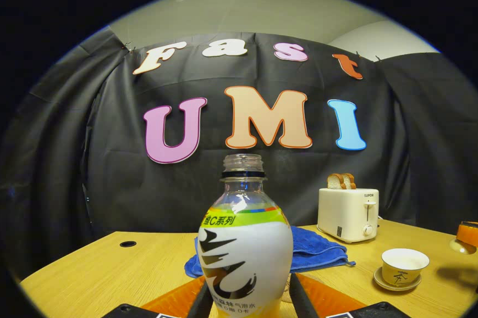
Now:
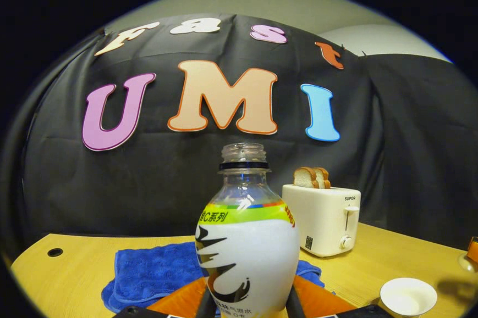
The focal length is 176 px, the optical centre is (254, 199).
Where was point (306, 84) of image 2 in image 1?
[332, 100]
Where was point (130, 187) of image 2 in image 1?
[194, 193]
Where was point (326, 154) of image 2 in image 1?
[355, 161]
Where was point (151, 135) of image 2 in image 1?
[211, 151]
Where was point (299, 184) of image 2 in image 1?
[331, 187]
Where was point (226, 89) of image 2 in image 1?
[267, 112]
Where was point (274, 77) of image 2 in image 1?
[304, 97]
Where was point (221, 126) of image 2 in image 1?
[267, 143]
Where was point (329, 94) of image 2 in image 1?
[353, 106]
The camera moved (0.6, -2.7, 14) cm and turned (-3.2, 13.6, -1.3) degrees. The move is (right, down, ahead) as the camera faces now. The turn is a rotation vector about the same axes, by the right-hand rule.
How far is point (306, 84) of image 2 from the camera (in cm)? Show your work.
Same point in image 1: (332, 100)
Lens distortion: too large to triangulate
Estimated depth ≈ 60.5 cm
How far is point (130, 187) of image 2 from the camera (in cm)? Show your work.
Same point in image 1: (194, 193)
Lens distortion: too large to triangulate
Estimated depth ≈ 47.4 cm
